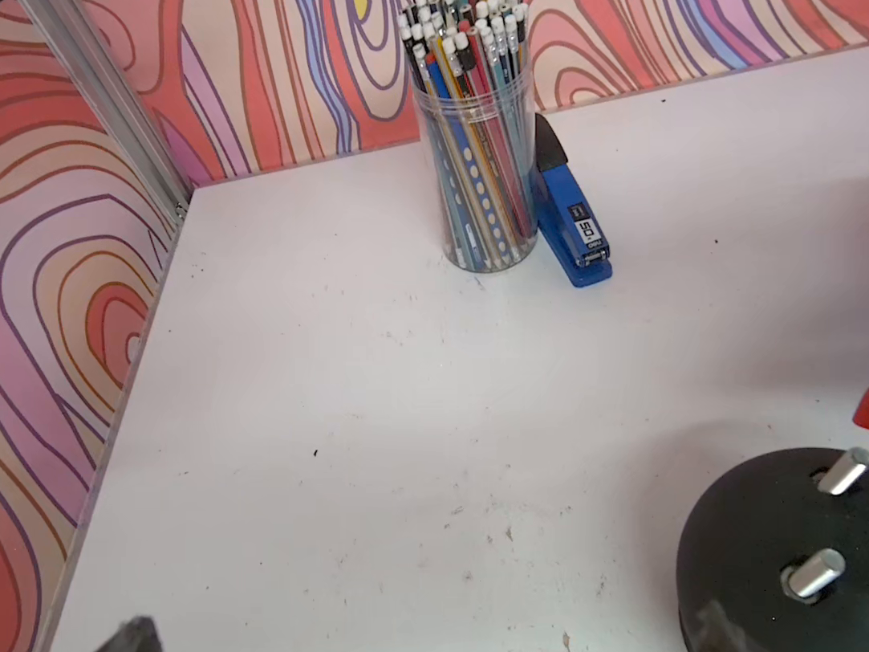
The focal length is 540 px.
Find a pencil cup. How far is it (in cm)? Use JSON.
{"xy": [478, 132], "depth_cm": 36.4}
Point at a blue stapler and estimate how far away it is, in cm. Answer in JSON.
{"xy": [570, 226], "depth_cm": 42.2}
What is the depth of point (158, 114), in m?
0.586
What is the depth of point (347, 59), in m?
0.561
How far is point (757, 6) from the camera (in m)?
0.542
